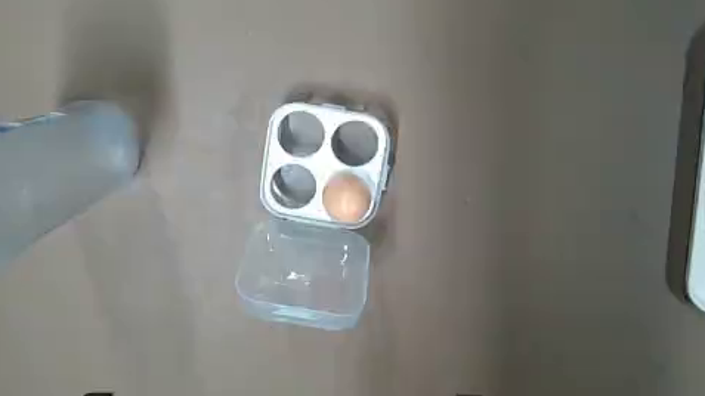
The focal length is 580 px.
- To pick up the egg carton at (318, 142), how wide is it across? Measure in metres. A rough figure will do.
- Approx. 0.11 metres.
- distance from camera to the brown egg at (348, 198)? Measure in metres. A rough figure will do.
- Approx. 0.48 metres.
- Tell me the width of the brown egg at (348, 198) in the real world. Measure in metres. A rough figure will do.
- Approx. 0.04 metres.
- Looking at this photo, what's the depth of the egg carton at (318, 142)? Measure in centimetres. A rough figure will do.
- Approx. 51 centimetres.
